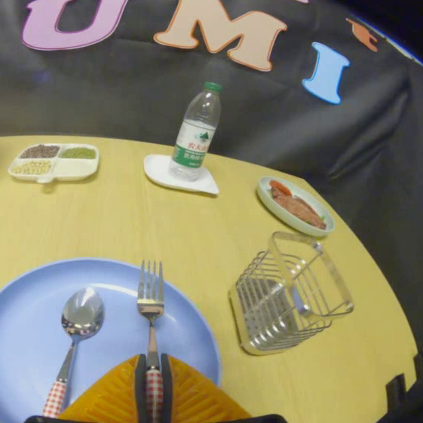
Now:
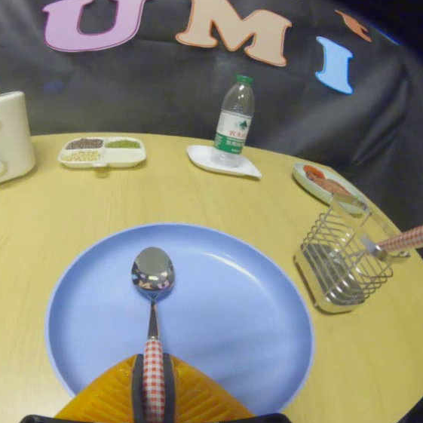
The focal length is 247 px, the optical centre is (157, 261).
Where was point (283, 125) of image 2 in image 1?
[258, 134]
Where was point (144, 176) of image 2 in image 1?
[91, 191]
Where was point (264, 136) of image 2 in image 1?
[235, 145]
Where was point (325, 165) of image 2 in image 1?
[298, 178]
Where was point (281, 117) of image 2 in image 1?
[257, 125]
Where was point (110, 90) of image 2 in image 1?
[79, 90]
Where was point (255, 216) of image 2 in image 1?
[198, 240]
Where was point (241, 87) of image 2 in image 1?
[208, 94]
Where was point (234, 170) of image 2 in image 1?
[189, 186]
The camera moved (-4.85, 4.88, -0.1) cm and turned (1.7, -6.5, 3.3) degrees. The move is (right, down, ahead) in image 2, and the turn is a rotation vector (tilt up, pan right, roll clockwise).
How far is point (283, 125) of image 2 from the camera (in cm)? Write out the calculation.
Same point in image 1: (258, 134)
Lens distortion: too large to triangulate
Estimated depth ≈ 58.0 cm
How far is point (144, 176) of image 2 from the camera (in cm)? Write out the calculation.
Same point in image 1: (91, 191)
Lens distortion: too large to triangulate
Estimated depth ≈ 38.1 cm
